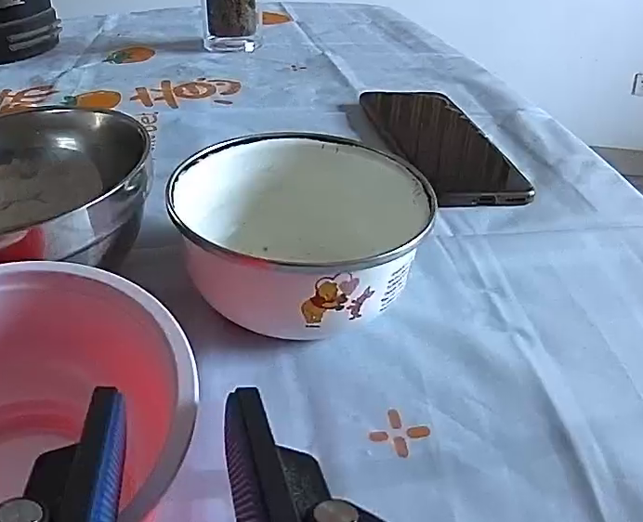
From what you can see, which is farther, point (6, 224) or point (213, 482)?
point (6, 224)

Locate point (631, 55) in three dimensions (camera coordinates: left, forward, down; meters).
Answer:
(-1.369, 2.056, -0.826)

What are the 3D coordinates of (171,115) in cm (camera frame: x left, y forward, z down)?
(11.0, 40.9, -11.0)

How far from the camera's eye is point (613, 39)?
6.601ft

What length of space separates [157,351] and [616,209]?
310 millimetres

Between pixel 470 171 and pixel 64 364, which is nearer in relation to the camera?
pixel 64 364

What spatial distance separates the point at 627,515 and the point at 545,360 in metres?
0.076

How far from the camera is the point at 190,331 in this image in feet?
0.730

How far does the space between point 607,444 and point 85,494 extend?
18.7 cm

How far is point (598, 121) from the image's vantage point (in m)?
2.203

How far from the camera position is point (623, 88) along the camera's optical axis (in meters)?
2.136

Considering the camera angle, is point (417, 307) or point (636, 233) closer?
point (417, 307)

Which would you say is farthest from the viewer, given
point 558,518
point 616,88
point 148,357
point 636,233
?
point 616,88

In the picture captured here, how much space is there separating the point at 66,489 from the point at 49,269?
0.308 ft

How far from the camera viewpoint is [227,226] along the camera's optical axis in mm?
261

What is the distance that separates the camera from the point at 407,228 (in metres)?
0.230

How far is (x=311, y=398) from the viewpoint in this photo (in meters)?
0.200

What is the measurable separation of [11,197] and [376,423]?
196 mm

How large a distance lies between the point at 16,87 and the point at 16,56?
0.122 meters

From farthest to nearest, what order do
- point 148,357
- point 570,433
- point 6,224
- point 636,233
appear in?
1. point 636,233
2. point 6,224
3. point 570,433
4. point 148,357

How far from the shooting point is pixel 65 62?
54.2cm

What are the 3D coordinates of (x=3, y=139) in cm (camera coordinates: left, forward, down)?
(15.7, 25.0, -6.2)

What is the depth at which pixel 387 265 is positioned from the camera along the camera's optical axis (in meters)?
0.193
